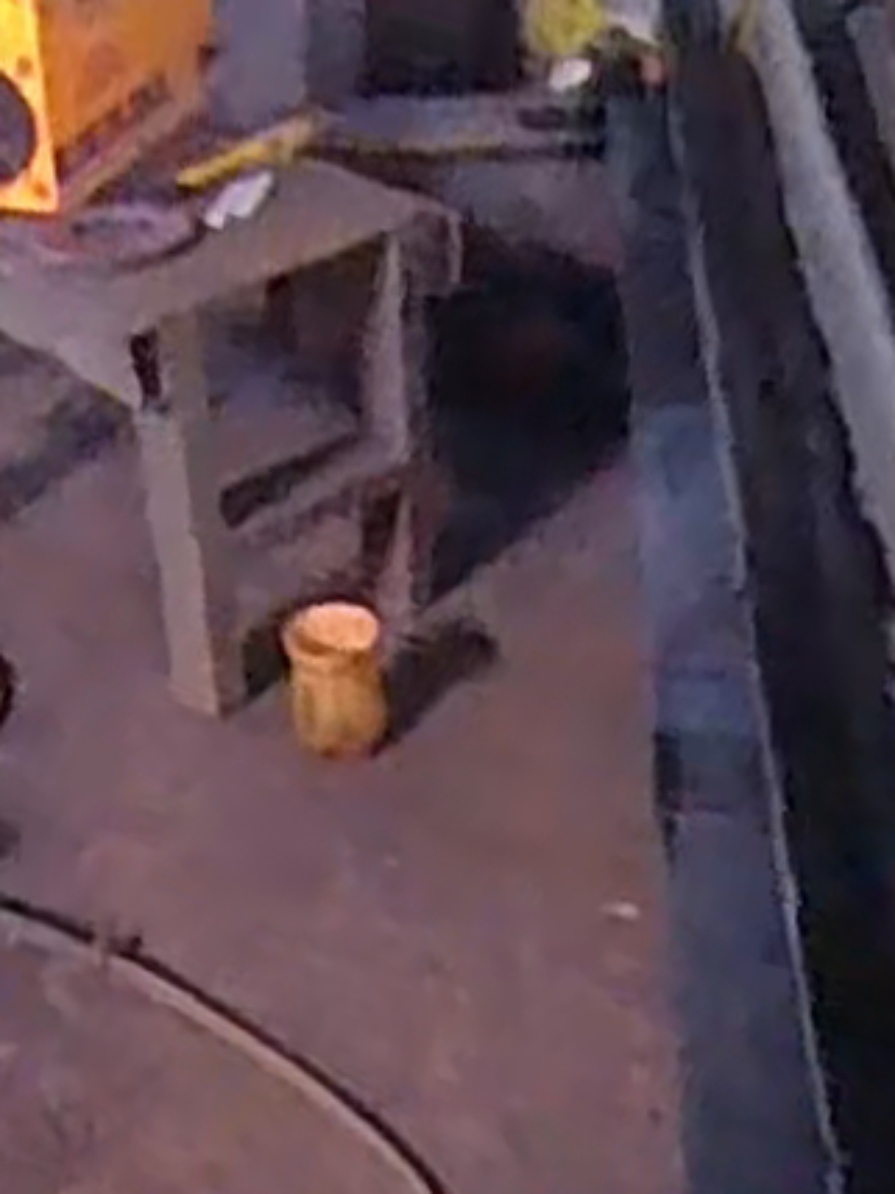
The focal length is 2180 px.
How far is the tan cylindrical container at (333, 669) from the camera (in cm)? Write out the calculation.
Opposite edges: (327, 601), (346, 758)
True span ≈ 9.9 cm
Apparent span = √((346 - 327)² + (758 - 601)²) = 158 px
Distance from the camera = focal length × true span / apparent span = 2180 × 9.9 / 158 = 136.6 cm
